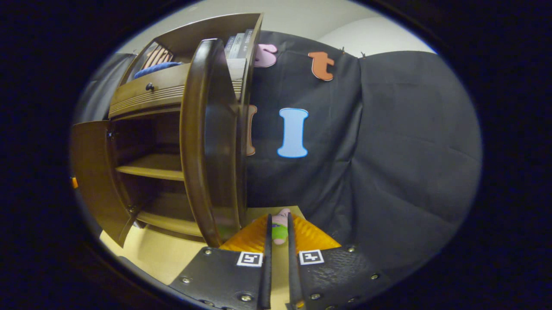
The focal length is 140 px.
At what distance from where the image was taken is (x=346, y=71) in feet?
2.236

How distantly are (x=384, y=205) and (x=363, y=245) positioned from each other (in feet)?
1.238

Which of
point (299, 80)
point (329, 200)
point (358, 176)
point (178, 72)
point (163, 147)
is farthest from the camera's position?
point (329, 200)

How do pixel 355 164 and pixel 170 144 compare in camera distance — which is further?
pixel 355 164

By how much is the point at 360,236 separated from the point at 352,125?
2.803 feet

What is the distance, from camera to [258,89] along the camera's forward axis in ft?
2.114

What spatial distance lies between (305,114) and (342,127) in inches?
9.89

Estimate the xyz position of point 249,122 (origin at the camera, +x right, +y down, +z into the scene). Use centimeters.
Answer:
(-14.1, -21.1, 68.1)

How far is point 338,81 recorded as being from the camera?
2.289ft

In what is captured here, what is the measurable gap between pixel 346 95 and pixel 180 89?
869mm

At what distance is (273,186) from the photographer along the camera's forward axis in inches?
31.46

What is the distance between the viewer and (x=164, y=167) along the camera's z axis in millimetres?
411

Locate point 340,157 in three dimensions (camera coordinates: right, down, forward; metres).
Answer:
(0.413, -0.007, 0.814)

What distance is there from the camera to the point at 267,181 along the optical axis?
2.563 feet

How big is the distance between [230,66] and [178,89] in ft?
0.485

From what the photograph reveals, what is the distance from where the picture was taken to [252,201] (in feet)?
2.656

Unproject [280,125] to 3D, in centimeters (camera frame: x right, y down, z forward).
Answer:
(2.0, -19.8, 71.1)

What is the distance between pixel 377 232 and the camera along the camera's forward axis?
21.56 inches

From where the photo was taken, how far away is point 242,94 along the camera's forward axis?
0.310 metres

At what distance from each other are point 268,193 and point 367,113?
0.848m

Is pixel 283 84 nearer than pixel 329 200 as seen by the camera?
Yes

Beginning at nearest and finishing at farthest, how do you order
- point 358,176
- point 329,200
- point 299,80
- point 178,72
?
1. point 178,72
2. point 299,80
3. point 358,176
4. point 329,200

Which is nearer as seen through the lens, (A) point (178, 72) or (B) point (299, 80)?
(A) point (178, 72)
